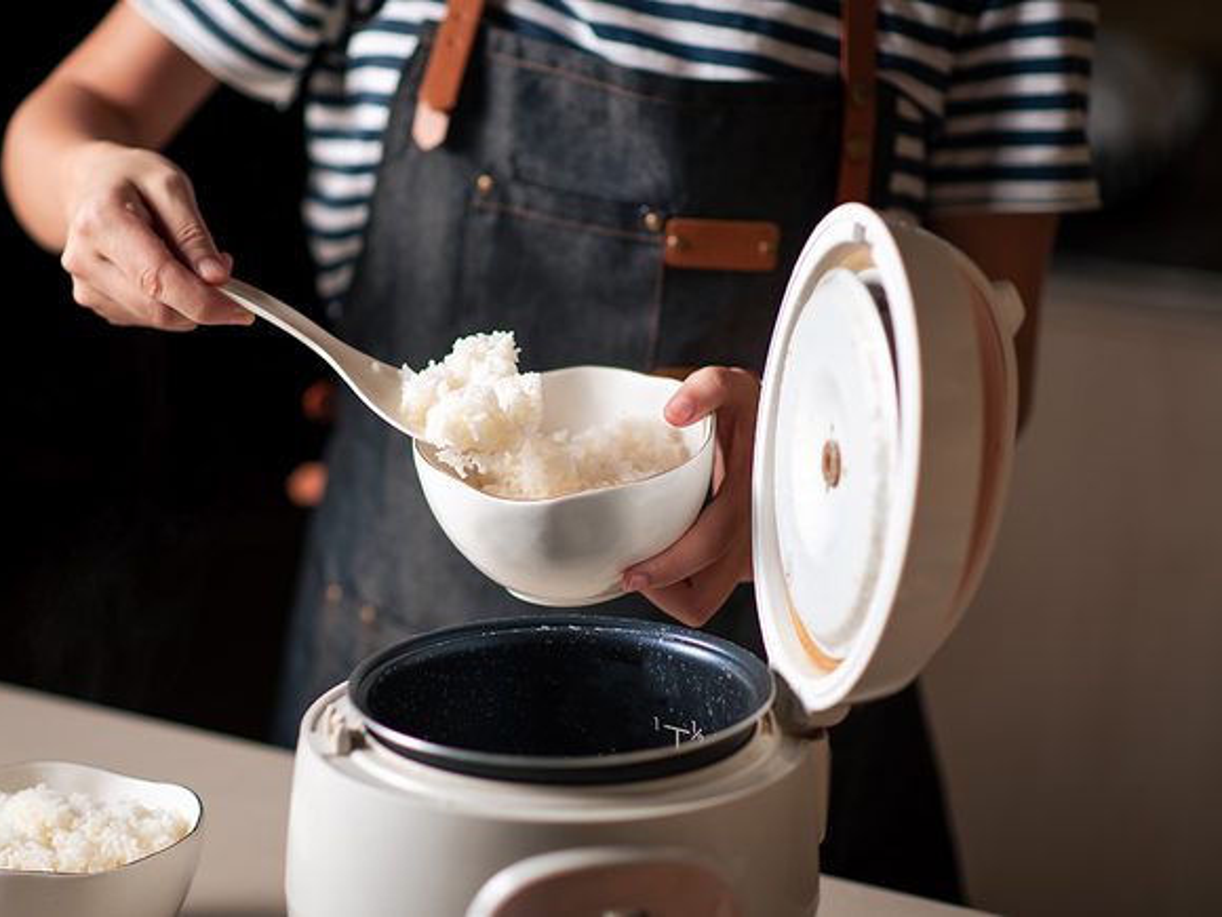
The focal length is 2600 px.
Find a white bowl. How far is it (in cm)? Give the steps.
Pixel: (580, 519)
Endpoints: (466, 557), (711, 426)
Apparent span = √((711 - 466)² + (557 - 426)²) = 278 px
Real span ≈ 11.1 cm
Distance from the camera = focal length · real span / apparent span = 2600 · 11.1 / 278 = 103.8 cm
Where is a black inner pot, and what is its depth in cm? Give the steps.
Pixel: (565, 696)
Endpoints: (350, 692), (767, 700)
Apparent span = √((767 - 350)² + (700 - 692)²) = 417 px
Real span ≈ 16.3 cm
Distance from the camera = focal length · real span / apparent span = 2600 · 16.3 / 417 = 101.6 cm
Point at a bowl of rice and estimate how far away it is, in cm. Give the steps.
Pixel: (553, 469)
Endpoints: (403, 407), (692, 523)
Apparent span = √((692 - 403)² + (523 - 407)²) = 311 px
Real span ≈ 12.7 cm
Distance from the camera = focal length · real span / apparent span = 2600 · 12.7 / 311 = 106.2 cm
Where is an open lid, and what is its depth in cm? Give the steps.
Pixel: (879, 454)
Endpoints: (845, 703), (909, 226)
Apparent span = √((909 - 845)² + (703 - 226)²) = 481 px
Real span ≈ 15.9 cm
Distance from the camera = focal length · real span / apparent span = 2600 · 15.9 / 481 = 85.9 cm
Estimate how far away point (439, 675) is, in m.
1.001
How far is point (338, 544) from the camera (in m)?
1.421
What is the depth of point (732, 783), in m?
0.889
